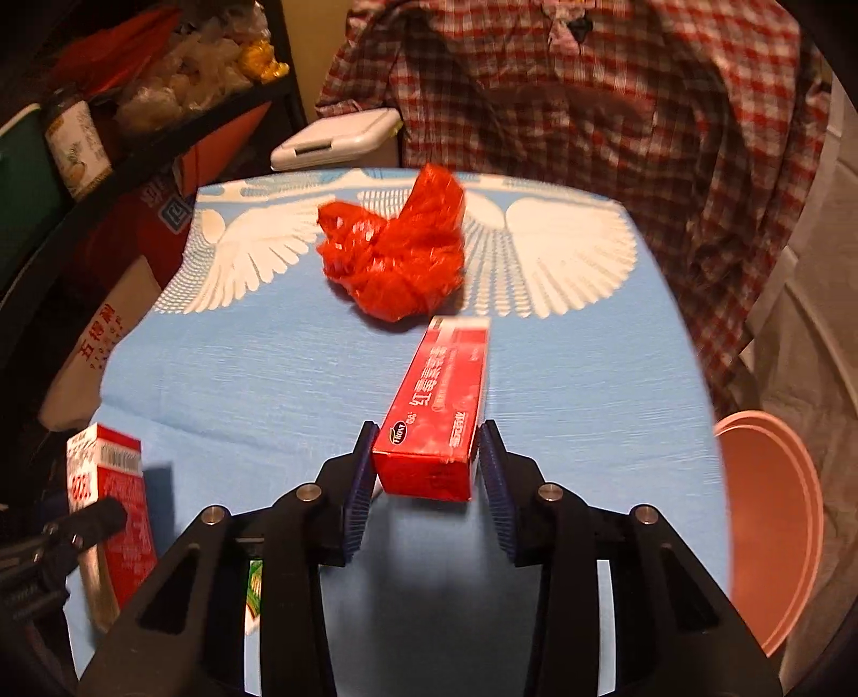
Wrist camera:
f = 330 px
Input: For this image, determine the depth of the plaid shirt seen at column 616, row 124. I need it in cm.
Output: 34.9 centimetres or so.
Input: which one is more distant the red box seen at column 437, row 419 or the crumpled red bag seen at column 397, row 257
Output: The crumpled red bag.
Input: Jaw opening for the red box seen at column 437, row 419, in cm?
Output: Roughly 3.4 centimetres.
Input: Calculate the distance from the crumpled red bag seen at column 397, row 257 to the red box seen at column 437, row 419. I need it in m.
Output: Somewhere around 0.109 metres.
